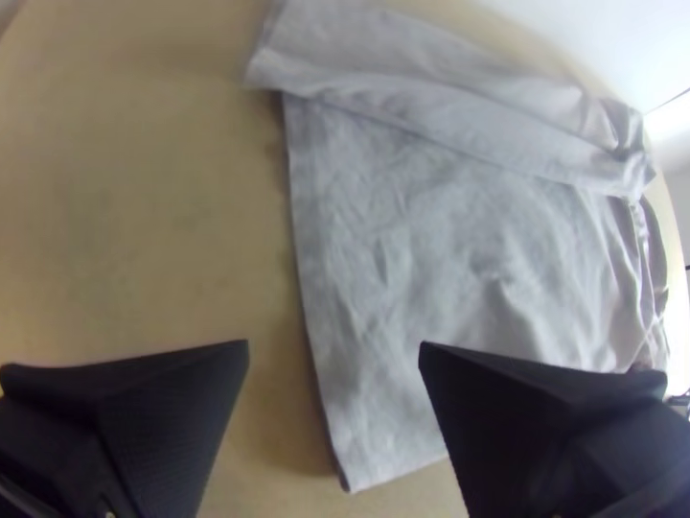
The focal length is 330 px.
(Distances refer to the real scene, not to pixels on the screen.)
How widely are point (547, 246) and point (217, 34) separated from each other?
322mm

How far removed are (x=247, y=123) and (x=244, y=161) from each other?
0.093 feet

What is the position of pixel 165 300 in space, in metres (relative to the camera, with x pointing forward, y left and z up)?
(0.155, 0.094, -0.022)

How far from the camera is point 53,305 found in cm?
13.0

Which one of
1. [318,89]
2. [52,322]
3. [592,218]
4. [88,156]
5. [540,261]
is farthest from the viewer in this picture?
[592,218]

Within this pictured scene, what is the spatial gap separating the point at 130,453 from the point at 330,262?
5.92 inches

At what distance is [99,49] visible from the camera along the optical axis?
16.3 cm

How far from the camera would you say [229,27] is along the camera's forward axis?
0.20m

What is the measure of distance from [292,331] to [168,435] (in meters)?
0.12

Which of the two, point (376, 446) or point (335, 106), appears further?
point (335, 106)

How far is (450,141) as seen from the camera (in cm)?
23.7

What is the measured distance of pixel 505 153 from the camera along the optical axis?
0.824ft

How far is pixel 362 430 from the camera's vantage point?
16.2cm

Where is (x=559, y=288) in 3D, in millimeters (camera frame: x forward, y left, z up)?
(248, -190, -25)

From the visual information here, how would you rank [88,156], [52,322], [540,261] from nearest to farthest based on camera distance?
[52,322] → [88,156] → [540,261]

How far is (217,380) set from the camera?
0.279ft

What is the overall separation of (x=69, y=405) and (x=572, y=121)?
46.1 centimetres

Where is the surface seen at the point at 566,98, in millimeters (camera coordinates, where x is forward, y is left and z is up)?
(303, -273, 197)

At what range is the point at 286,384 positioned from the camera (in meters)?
0.17

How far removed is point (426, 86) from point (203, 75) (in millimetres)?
169

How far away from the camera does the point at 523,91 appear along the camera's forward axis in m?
0.28

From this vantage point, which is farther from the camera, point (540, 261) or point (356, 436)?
point (540, 261)

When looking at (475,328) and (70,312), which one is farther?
(475,328)
